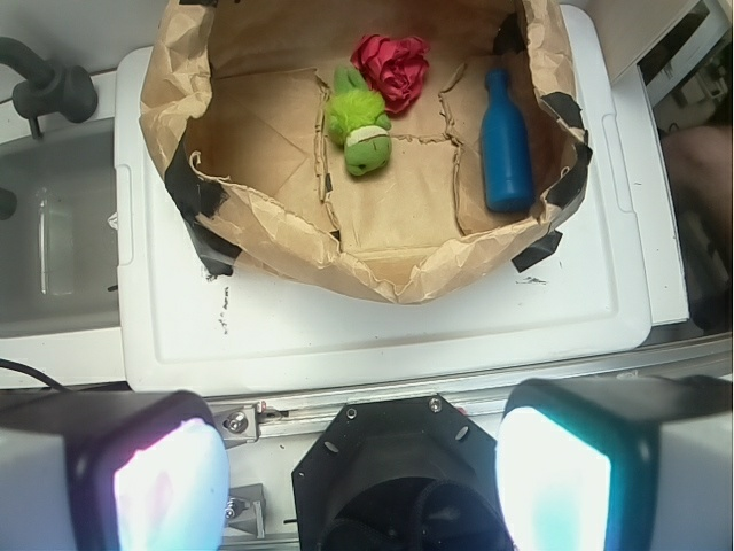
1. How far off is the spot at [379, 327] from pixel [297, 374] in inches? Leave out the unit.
2.8
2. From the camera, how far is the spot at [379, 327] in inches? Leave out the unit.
11.4
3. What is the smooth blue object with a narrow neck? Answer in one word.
Bottle
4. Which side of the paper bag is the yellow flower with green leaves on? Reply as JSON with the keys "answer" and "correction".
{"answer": null, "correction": "There is no yellow flower with green leaves; the flower-like object in the bag is pinkish red and sits near the middle."}
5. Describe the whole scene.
An open brown paper bag with black tape on its edges sits on a white plastic surface, holding a fuzzy green toy, a pinkish-red flower-like object and a blue item with a narrow neck. To the left is a grey sink with a dark tap. Along the bottom are two glowing gripper fingers with a black mechanical part between them.
